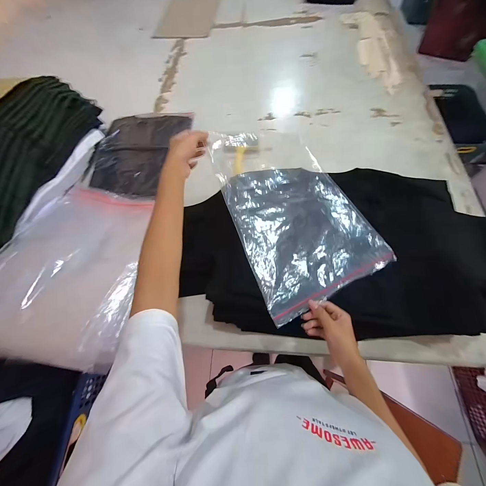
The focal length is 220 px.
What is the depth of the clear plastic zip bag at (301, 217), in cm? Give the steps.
Endpoints: (227, 134), (325, 300)
True span ≈ 41.3 cm
Span in the image = √((325 - 227)² + (300 - 134)²) = 193 px
Depth = focal length · true span / span in the image = 220 · 41.3 / 193 = 47.1 cm
